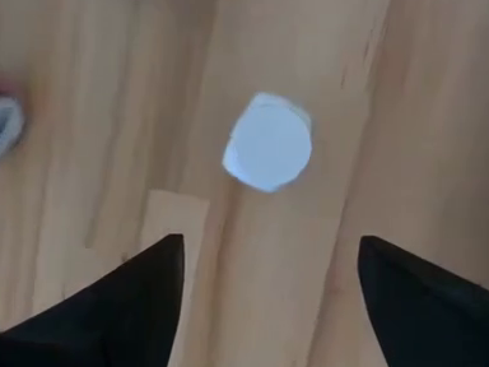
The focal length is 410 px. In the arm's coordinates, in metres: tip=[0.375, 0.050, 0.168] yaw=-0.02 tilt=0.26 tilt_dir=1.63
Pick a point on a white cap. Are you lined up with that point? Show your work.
White cap: pixel (268, 154)
Where the gripper would land: (262, 191)
Offset right in the picture ≈ 0.000 m
Offset up in the picture ≈ 0.026 m
Picture right, in the arm's axes = (cos(yaw), sin(yaw)) = (cos(-0.02), sin(-0.02)) = (1.000, -0.020)
Picture up, in the arm's axes = (-sin(yaw), cos(yaw)) = (0.020, 1.000)
Move = offset right × picture right + offset up × picture up = 0.000 × (1.000, -0.020) + 0.026 × (0.020, 1.000) = (0.001, 0.026) m
Target = tip + move = (0.375, 0.050) + (0.001, 0.026) = (0.376, 0.076) m
Distance to move = √(0.001² + 0.026²) = 0.026 m
Lined up (within 0.02 m)? 0.026 ≥ 0.02, so no
